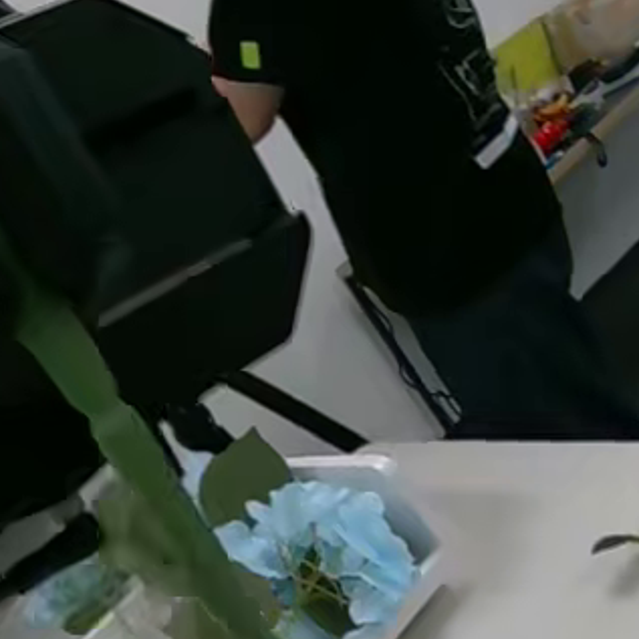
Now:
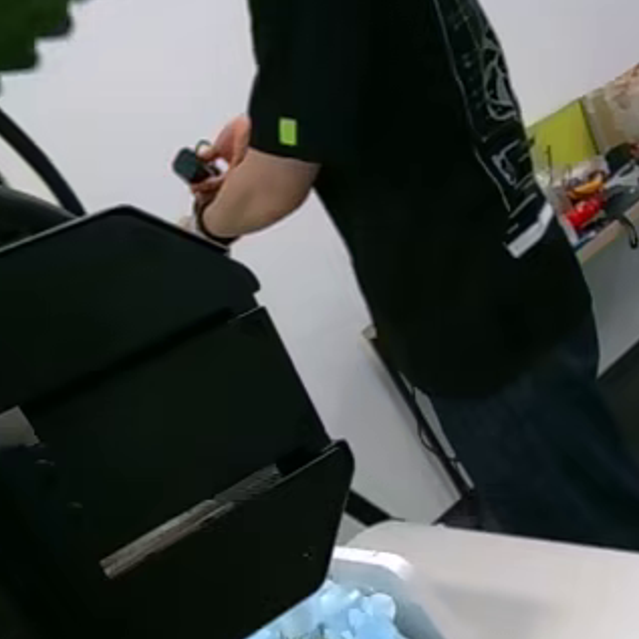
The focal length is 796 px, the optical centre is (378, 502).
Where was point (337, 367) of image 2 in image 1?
[313, 309]
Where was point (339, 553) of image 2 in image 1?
[326, 462]
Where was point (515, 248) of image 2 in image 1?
[482, 160]
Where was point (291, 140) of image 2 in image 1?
[254, 63]
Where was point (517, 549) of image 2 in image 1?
[498, 452]
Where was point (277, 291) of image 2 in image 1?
hidden
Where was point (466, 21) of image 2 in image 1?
out of view
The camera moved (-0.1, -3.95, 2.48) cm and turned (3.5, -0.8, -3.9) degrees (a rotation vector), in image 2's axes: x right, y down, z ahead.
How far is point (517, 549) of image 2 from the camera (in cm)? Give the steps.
In image 1: (498, 452)
Lens distortion: small
Corrected for the turn = (498, 452) rotated by (-3.5, 0.8, 3.9) degrees = (511, 509)
Disparity in y = 509 - 549 = -40 px
Pixels from centre = 509 - 502 = 7 px
Depth = (focal length × move down - pixels from centre × move ahead) / disparity = (796 × (-3.95) - 7 × 2.48) / (-40) = (-3144.2 - 17.36) / (-40) = -3161.56 / (-40) = 79.0 cm
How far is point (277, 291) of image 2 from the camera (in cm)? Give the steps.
In image 1: hidden, so can't triangulate
Estimated depth ≈ 227.5 cm
